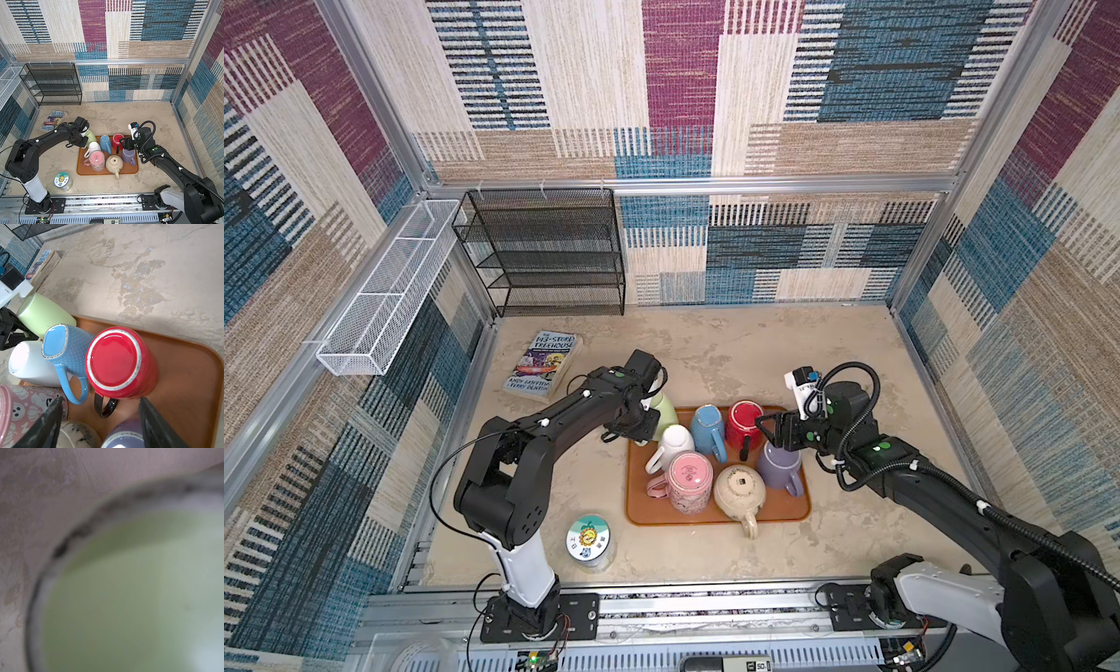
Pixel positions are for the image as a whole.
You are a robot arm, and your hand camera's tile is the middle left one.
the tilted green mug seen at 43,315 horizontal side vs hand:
Left
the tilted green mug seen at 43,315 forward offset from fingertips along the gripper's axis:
17.9 cm
